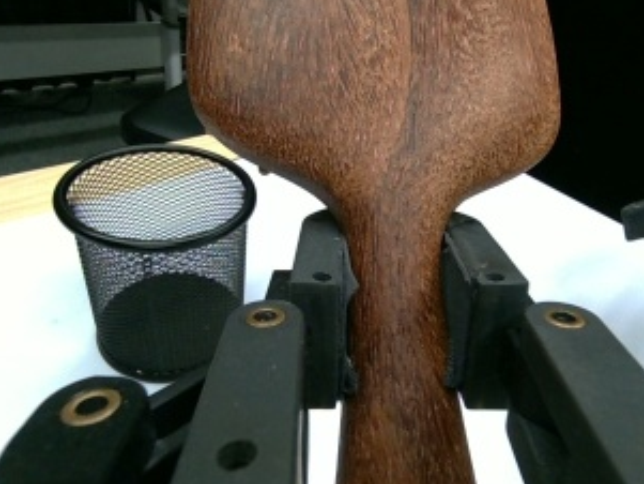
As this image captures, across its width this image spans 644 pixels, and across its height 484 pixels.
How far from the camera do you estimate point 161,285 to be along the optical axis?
21.4cm

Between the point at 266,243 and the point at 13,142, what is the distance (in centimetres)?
163.2

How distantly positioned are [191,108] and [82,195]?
85.7 centimetres

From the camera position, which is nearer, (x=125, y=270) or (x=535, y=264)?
(x=125, y=270)

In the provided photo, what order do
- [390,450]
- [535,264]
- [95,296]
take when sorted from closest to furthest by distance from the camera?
[390,450]
[95,296]
[535,264]

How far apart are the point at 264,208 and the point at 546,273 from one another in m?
0.246

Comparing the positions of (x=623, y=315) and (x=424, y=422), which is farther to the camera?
(x=623, y=315)

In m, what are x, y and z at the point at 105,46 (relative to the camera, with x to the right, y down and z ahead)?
(-0.696, -0.635, 1.553)

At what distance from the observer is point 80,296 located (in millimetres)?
296

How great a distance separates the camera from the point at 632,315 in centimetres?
35.0

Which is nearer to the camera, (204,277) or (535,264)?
(204,277)

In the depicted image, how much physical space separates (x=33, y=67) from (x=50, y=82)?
43.8 centimetres

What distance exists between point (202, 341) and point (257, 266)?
0.097 meters

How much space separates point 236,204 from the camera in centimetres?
25.7

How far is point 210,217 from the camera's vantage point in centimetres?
28.1

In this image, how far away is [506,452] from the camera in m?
0.245

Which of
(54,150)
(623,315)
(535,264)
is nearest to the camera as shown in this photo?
(623,315)

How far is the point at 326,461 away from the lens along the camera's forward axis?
0.754ft

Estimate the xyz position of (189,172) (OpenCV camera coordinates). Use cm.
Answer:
(-7.4, -3.9, 26.6)

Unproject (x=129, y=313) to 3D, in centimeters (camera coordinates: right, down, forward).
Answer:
(-9.0, 3.4, 22.5)

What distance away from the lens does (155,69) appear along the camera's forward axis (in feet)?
6.825

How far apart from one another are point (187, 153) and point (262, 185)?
0.166m

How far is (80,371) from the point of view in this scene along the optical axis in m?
0.255
